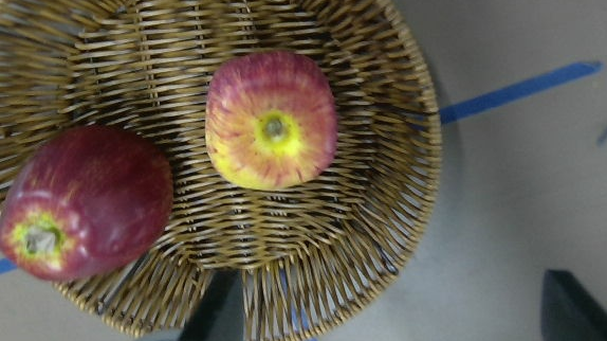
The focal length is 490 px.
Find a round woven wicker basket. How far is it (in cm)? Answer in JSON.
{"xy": [123, 14], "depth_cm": 27.9}
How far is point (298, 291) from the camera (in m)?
0.318
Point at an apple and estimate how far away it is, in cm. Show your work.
Position in the image: (271, 127)
Edges: (271, 52), (271, 190)
Apparent span = 190 - 52 = 138 px
Actual span: about 6.9 cm
Depth = focal length * actual span / apparent span = 490 * 6.9 / 138 = 24.5 cm
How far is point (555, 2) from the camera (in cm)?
28.4
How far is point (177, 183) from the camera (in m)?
0.308
